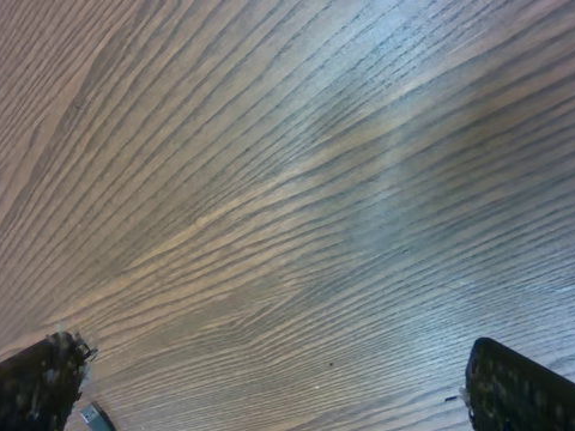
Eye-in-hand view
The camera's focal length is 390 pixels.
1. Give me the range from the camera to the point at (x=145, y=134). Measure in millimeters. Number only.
244
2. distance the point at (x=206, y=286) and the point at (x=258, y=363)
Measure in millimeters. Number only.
68
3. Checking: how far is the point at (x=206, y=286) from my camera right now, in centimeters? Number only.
27.2
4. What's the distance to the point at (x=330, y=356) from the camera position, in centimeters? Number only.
25.7
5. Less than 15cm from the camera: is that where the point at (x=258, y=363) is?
no
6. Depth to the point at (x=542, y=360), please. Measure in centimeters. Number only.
21.0
